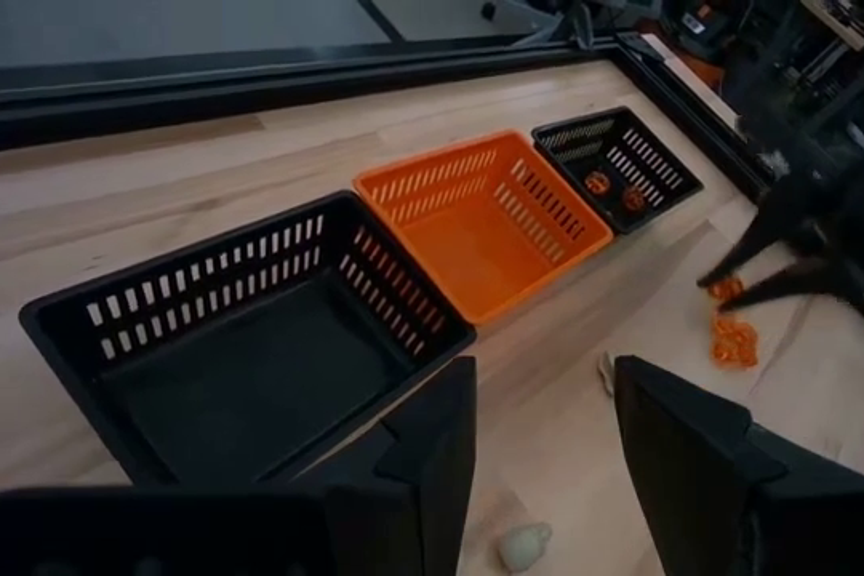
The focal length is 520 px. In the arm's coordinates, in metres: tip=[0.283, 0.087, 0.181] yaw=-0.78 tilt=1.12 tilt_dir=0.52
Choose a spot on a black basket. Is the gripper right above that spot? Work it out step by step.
Black basket: at (228, 352)
Spot straight below the gripper: (340, 567)
Gap right in the picture ≈ -0.078 m
Gap up in the picture ≈ 0.093 m
Picture right, in the arm's axes = (cos(yaw), sin(yaw)) = (cos(-0.78), sin(-0.78)) = (0.711, -0.703)
Picture up, in the arm's axes = (-sin(yaw), cos(yaw)) = (0.703, 0.711)
Move = gap right × picture right + gap up × picture up = -0.078 × (0.711, -0.703) + 0.093 × (0.703, 0.711) = (0.010, 0.121) m
Goal = tip + move = (0.283, 0.087) + (0.010, 0.121) = (0.293, 0.208) m
Length of the move = √(0.010² + 0.121²) = 0.121 m
Lined up (within 0.02 m)? 0.121 ≥ 0.02, so no
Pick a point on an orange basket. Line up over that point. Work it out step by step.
Orange basket: at (484, 213)
Spot straight below the gripper: (340, 567)
Gap right in the picture ≈ 0.058 m
Gap up in the picture ≈ 0.257 m
Picture right, in the arm's axes = (cos(yaw), sin(yaw)) = (cos(-0.78), sin(-0.78)) = (0.711, -0.703)
Picture up, in the arm's axes = (-sin(yaw), cos(yaw)) = (0.703, 0.711)
Move = gap right × picture right + gap up × picture up = 0.058 × (0.711, -0.703) + 0.257 × (0.703, 0.711) = (0.222, 0.142) m
Goal = tip + move = (0.283, 0.087) + (0.222, 0.142) = (0.505, 0.229) m
Length of the move = √(0.222² + 0.142²) = 0.264 m
Lined up before moving (within 0.02 m)? 0.264 ≥ 0.02, so no
